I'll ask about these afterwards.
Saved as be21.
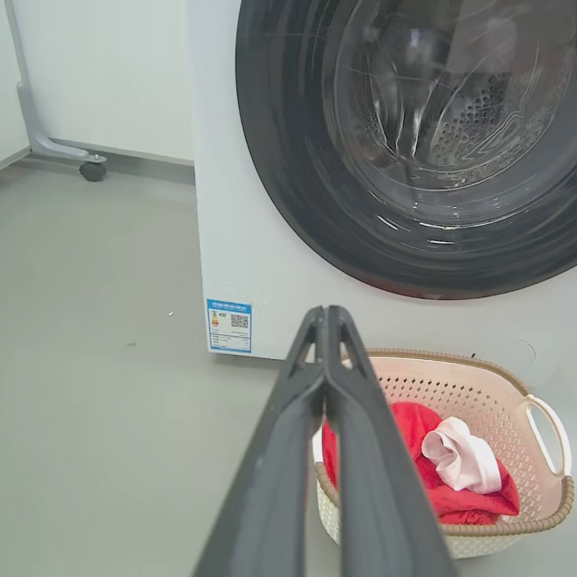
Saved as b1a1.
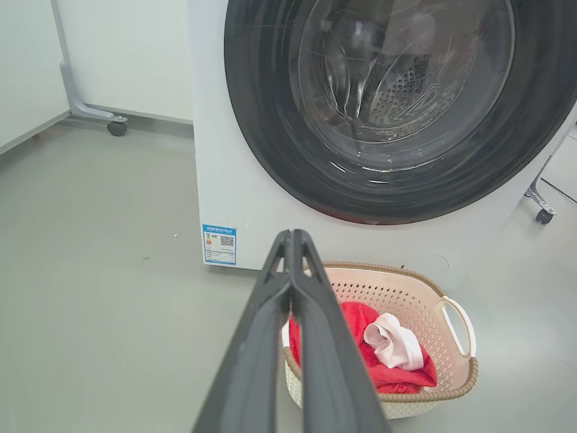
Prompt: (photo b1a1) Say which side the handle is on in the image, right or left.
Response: right

